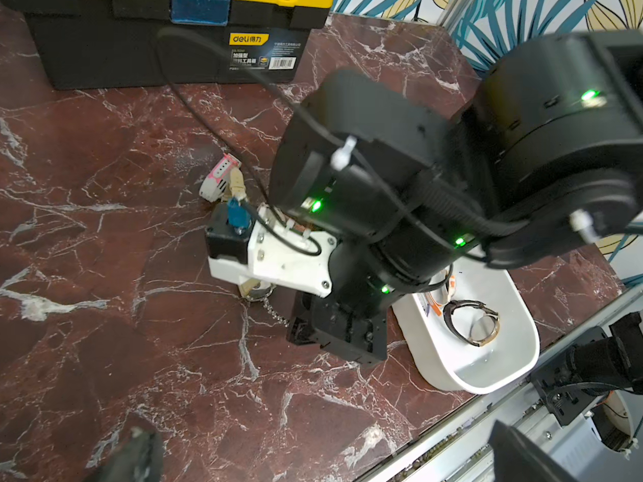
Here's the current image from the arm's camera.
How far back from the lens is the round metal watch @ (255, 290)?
About 15.1 inches.
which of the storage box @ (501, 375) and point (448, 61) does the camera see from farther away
Point (448, 61).
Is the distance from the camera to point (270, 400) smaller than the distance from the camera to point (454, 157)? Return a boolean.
False
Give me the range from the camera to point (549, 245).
About 6.1 inches.
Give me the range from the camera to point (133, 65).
About 16.8 inches.
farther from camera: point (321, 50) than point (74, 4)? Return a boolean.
True
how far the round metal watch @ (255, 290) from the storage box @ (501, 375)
About 11.9 inches.
